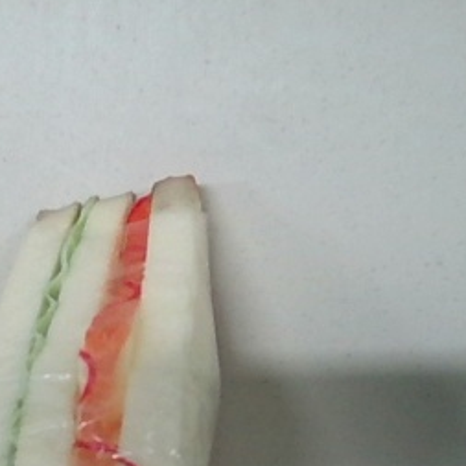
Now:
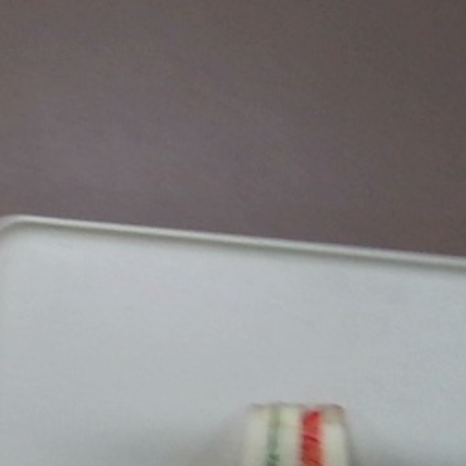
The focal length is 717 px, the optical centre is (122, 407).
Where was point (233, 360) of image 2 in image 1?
out of view
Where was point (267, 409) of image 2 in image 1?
[65, 215]
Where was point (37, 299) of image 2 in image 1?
out of view
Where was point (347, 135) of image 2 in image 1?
out of view
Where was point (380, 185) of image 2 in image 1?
out of view
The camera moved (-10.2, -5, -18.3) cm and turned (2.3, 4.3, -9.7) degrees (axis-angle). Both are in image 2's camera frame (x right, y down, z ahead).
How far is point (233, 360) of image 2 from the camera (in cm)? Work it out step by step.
In image 1: out of view, so can't triangulate
Depth ≈ 38.3 cm
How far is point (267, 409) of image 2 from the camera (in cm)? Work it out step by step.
In image 1: (65, 215)
Lens distortion: small
Corrected for the turn = (65, 215) rotated by (-2.3, -4.3, 9.7) degrees = (42, 233)
Shift in x = 42 - 267 = -225 px
Pixels from centre = 42 - 122 = -80 px
Depth = (focal length × move right - pixels from centre × move ahead) / shift = (717 × (-10.2) - (-80) × (-18.3)) / (-225) = (-7313.4 - 1464) / (-225) = -8777.4 / (-225) = 39.0 cm
